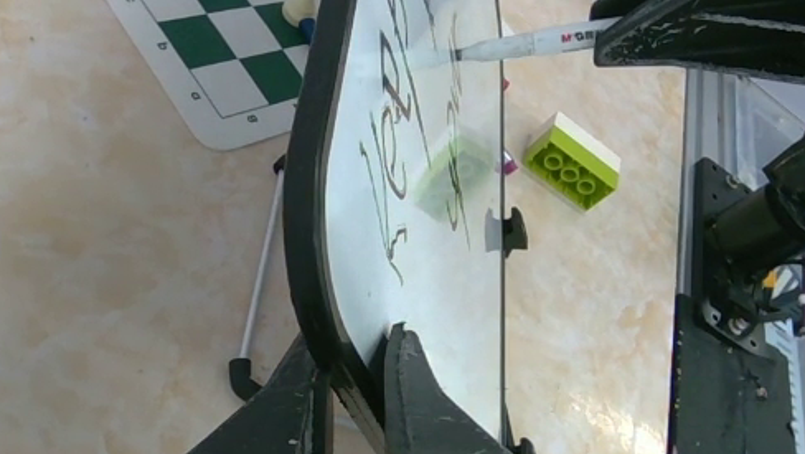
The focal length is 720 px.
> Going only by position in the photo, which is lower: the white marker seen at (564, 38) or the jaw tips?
In the photo, the jaw tips appear lower than the white marker seen at (564, 38).
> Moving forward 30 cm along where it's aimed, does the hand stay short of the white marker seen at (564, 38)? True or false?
false
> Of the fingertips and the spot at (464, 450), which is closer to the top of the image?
The fingertips are nearer the top of the image than the spot at (464, 450).
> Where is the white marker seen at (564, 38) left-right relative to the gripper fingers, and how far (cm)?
Probably 7.9 cm to the right.
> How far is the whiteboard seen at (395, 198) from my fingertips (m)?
I estimate 0.035 m.
